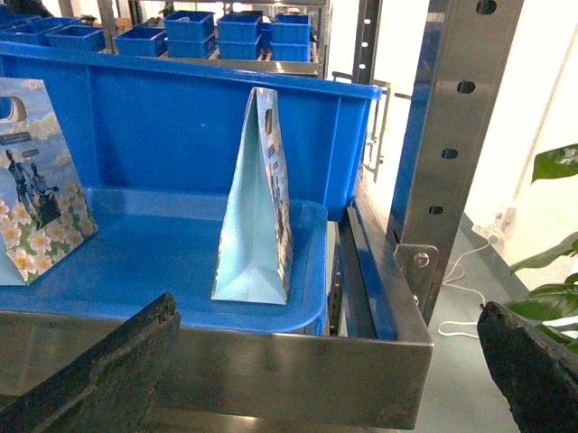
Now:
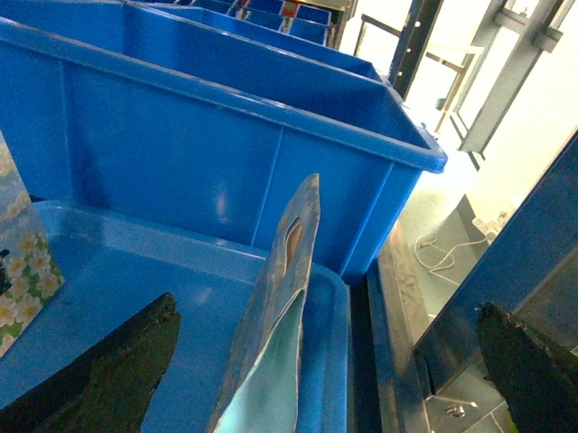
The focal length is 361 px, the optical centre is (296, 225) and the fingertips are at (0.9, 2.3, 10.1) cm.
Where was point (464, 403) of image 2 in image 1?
[426, 247]
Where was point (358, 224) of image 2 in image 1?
[326, 155]
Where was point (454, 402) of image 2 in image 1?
[417, 247]
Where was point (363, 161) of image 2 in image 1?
[318, 102]
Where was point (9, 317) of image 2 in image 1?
[61, 237]
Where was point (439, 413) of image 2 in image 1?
[407, 261]
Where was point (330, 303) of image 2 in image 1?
[312, 217]
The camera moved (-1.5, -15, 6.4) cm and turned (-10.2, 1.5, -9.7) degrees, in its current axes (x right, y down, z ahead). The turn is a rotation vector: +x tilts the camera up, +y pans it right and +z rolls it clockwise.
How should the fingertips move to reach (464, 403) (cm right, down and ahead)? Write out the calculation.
Match in image 1: (426, 247)
Lens distortion: small
With the camera's turn undone = (426, 247) rotated by (10.2, -1.5, 9.7) degrees = (415, 204)
Shift in y = 204 − 403 = -199 px
Pixels from centre = 204 − 225 = -21 px
Depth = (focal length × move down − pixels from centre × move ahead) ÷ shift = (361 × (-15) − (-21) × 6.4) ÷ (-199) = (-5415 − (-134.4)) ÷ (-199) = -5280.6 ÷ (-199) = 26.5 cm
Right of the camera = (x − centre x) × depth ÷ focal length = (464 − 296) × 26.5 ÷ 361 = 12.3 cm
Down from the camera = (y − centre y) × depth ÷ focal length = (403 − 225) × 26.5 ÷ 361 = 13.1 cm
Offset = (right, down, depth) − fingertips = (12.3, 13.1, 26.5) − (0.9, 2.3, 10.1) = (11.4, 10.8, 16.4) cm
Is that point where the fingertips would close? no
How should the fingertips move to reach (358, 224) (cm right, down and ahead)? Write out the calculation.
Match in image 1: (326, 155)
Lens distortion: small
With the camera's turn undone = (326, 155) rotated by (10.2, -1.5, 9.7) degrees = (335, 91)
Shift in y = 91 − 224 = -133 px
Pixels from centre = 91 − 225 = -134 px
Depth = (focal length × move down − pixels from centre × move ahead) ÷ shift = (361 × (-15) − (-134) × 6.4) ÷ (-133) = (-5415 − (-857.6)) ÷ (-133) = -4557.4 ÷ (-133) = 34.3 cm
Right of the camera = (x − centre x) × depth ÷ focal length = (358 − 296) × 34.3 ÷ 361 = 5.9 cm
Down from the camera = (y − centre y) × depth ÷ focal length = (224 − 225) × 34.3 ÷ 361 = -0.1 cm
Offset = (right, down, depth) − fingertips = (5.9, -0.1, 34.3) − (0.9, 2.3, 10.1) = (5.0, -2.4, 24.2) cm
Is that point where the fingertips would close? no
